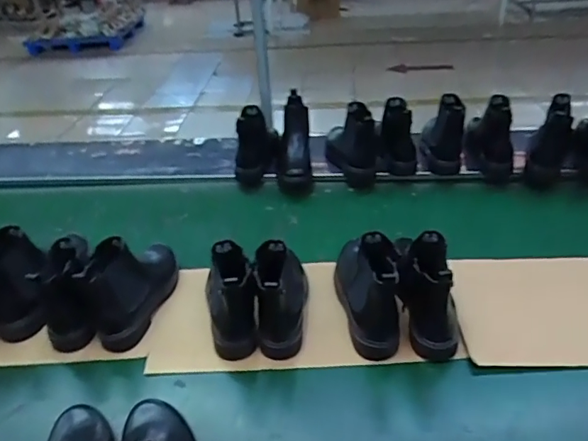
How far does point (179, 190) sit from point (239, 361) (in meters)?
0.61

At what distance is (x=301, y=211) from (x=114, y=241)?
0.47 m

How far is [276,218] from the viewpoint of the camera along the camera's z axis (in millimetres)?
1157

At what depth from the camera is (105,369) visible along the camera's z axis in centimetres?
83.2

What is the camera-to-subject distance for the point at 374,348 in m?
0.79

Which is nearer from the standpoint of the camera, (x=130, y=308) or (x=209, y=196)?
(x=130, y=308)

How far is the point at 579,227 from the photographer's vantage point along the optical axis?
117.4 cm

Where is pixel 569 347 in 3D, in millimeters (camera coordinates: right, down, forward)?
(570, 262, 1035)

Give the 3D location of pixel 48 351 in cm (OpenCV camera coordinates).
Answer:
(-41.8, 22.3, 85.2)

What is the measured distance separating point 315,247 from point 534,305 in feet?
1.57

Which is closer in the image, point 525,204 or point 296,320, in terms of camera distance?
point 296,320

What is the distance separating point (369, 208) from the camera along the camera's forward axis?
1136 millimetres

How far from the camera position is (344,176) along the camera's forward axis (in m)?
1.24

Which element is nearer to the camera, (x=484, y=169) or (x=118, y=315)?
(x=118, y=315)

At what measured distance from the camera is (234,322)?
771mm

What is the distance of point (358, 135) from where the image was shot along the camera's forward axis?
1202 millimetres

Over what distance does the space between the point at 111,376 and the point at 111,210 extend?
0.51 metres

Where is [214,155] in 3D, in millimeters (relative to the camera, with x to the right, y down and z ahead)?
(-228, -186, 1436)

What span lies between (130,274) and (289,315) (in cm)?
28.3

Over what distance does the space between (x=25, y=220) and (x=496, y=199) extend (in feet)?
3.86

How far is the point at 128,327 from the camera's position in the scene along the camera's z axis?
2.791 ft
